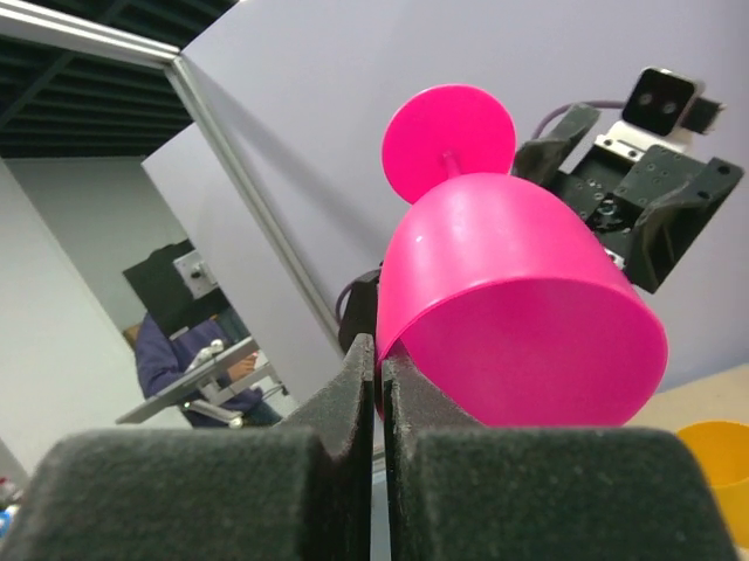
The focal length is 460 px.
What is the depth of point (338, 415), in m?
0.083
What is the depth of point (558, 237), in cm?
12.4
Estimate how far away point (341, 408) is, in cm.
8.6
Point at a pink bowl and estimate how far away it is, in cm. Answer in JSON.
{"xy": [506, 300], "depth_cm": 18.3}
